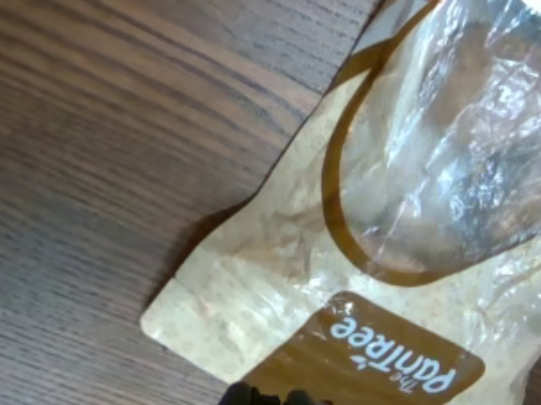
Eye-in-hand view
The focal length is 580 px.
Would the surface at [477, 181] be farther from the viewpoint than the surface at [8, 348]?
No.

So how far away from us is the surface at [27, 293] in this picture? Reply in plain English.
The range from the camera to the surface at [27, 293] is 21.1 cm.

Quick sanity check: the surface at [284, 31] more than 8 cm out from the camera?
Yes.

